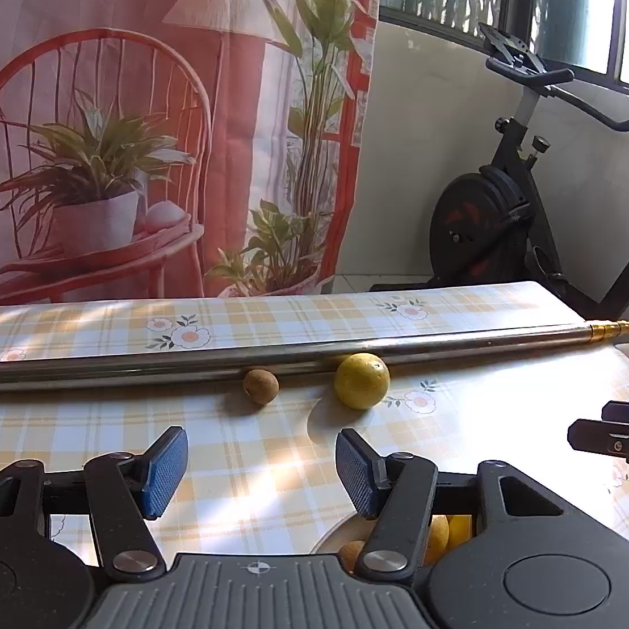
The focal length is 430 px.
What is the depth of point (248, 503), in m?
0.268
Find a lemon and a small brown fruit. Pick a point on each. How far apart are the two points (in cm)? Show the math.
Lemon: at (363, 378), depth ≈ 33.5 cm
Small brown fruit: at (259, 383), depth ≈ 33.6 cm
Gap in the image plane ≈ 8.4 cm
Depth gap = 33.6 − 33.5 = 0.1 cm
Straight-line distance = √(gap in the image plane² + depth gap²) = √(8.4² + 0.1²) = 8.4 cm
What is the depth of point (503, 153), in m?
1.055
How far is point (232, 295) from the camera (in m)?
0.911
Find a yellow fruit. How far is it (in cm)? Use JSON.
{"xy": [439, 532], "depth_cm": 20.8}
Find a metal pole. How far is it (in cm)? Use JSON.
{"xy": [196, 365], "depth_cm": 34.7}
